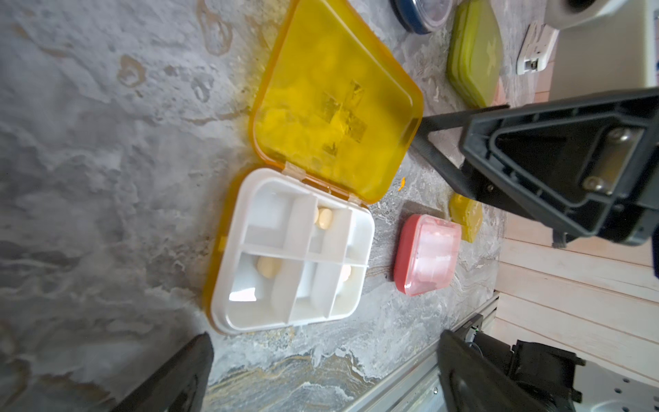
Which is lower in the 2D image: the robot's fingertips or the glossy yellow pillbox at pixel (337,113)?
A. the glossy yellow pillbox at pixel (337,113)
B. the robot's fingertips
B
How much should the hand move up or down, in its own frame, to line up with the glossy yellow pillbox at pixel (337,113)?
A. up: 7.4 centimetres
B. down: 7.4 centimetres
A
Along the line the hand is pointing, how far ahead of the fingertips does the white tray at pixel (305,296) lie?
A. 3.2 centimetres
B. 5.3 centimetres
A
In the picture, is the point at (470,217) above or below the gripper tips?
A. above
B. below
A
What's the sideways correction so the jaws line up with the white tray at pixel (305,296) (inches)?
Left: 0.4 inches.
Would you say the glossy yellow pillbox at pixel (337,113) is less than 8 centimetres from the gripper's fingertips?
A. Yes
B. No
B
